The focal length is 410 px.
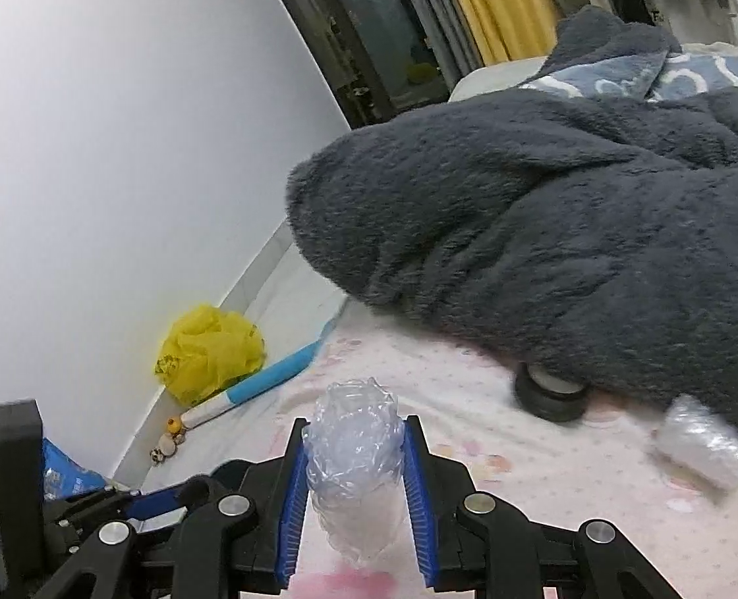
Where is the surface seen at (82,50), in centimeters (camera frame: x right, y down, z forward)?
(-89.2, -81.4, 85.7)

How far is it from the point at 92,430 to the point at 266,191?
1.146 metres

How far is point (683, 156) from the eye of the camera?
27.5cm

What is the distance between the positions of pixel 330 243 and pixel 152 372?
102.7 centimetres

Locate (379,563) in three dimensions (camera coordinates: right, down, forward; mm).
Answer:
(7, 141, 183)

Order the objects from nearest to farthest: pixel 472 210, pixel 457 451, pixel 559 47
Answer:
pixel 457 451 < pixel 472 210 < pixel 559 47

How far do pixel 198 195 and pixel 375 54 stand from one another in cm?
144.6

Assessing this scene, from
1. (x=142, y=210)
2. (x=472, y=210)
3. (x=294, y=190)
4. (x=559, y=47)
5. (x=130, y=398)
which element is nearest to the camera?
(x=472, y=210)

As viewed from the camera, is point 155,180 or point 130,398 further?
point 155,180

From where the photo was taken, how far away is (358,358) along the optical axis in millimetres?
311

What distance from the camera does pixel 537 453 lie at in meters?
0.208

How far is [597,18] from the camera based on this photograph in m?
0.478

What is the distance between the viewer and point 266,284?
1.522m

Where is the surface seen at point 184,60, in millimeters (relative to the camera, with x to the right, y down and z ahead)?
(-694, -937, 1246)

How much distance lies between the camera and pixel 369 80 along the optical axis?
212.0 cm

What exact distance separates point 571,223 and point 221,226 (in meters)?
1.350

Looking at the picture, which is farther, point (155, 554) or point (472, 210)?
point (472, 210)

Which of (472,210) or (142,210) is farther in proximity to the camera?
(142,210)

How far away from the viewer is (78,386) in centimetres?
86.8

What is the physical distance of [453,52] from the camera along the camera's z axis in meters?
1.559

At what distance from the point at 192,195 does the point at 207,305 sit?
42.2 cm

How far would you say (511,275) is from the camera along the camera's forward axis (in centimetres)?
24.2

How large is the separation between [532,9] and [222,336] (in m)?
1.802
